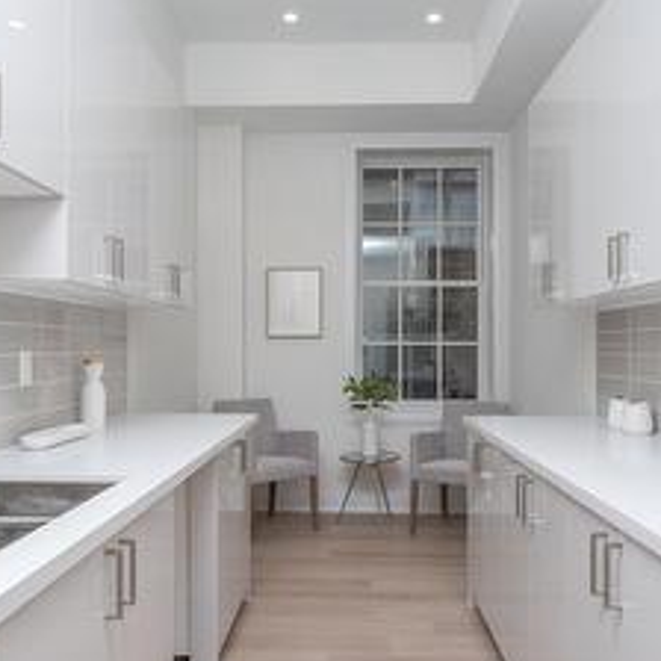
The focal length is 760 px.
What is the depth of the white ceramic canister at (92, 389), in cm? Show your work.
Edges: (94, 358), (93, 431)
True span ≈ 26.3 cm
Apparent span = sqrt((94 - 93)^2 + (431 - 358)^2) = 73 px
Depth = focal length * true span / apparent span = 760 * 26.3 / 73 = 273.8 cm
